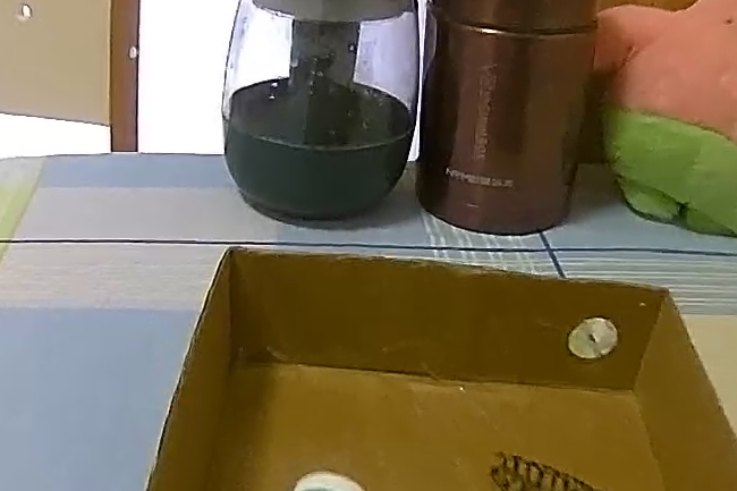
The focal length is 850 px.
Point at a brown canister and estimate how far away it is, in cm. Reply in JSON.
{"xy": [513, 3], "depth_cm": 48.2}
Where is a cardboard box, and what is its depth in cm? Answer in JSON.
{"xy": [399, 378], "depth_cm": 41.7}
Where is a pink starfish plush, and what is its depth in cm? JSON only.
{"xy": [720, 65], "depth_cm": 51.0}
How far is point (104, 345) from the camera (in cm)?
41.9
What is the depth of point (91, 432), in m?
0.368
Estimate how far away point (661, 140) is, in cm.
53.5
